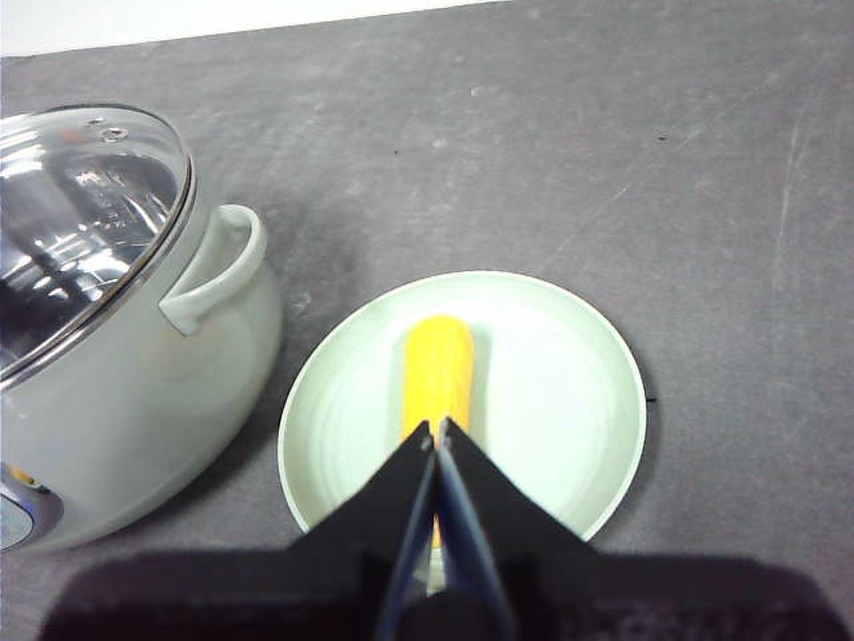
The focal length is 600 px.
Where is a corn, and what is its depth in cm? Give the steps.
Position in the image: (439, 362)
Endpoints: (403, 375), (472, 378)
Size in the image = sqrt((472 - 403)^2 + (378 - 375)^2) = 69 px
True size ≈ 4.0 cm
Depth = focal length * true size / size in the image = 600 * 4.0 / 69 = 34.8 cm
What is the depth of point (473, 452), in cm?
11.3
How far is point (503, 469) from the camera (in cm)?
32.4
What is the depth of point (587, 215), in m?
0.443
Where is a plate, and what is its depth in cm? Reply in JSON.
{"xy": [561, 387], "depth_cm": 34.8}
